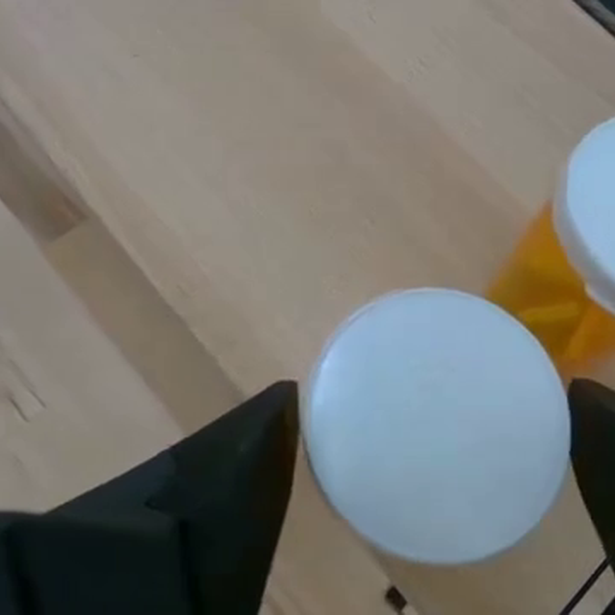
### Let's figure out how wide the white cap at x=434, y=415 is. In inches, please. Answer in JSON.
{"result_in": 1.8}

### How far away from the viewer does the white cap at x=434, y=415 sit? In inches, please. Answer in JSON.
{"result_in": 3.6}

